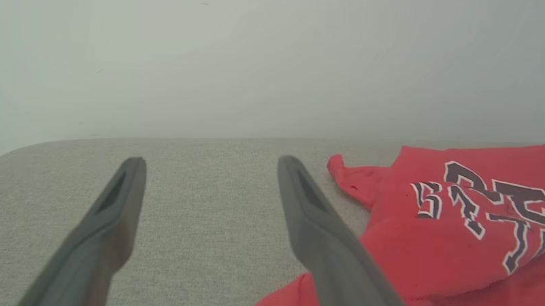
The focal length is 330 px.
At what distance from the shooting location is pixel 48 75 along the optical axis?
1.932 ft

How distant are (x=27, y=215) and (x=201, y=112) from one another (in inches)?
15.45

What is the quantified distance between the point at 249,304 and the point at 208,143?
259 millimetres

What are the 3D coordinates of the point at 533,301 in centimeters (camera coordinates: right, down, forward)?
(17.8, 10.2, 24.8)

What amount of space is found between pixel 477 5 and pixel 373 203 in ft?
1.579

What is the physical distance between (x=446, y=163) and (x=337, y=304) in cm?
32.2

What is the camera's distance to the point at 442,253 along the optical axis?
0.714ft

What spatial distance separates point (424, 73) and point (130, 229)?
66.7cm

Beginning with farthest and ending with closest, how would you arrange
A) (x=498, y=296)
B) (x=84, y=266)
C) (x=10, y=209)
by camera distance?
(x=10, y=209), (x=498, y=296), (x=84, y=266)

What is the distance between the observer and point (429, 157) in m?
0.351

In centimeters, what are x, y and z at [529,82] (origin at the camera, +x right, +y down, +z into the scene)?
(47.6, -13.2, 67.3)

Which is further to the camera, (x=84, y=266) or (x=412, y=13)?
(x=412, y=13)

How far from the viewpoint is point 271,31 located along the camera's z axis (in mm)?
585

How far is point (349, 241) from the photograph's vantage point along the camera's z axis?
0.076 metres

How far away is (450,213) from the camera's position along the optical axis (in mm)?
254

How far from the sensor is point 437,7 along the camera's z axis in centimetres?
59.0

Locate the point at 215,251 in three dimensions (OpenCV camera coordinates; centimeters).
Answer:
(-4.8, 8.2, 27.6)

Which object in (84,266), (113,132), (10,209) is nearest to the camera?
(84,266)

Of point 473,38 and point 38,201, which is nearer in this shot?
point 38,201

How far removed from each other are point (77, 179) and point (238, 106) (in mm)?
356

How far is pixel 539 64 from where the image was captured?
0.657m

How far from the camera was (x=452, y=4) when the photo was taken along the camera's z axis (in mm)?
589
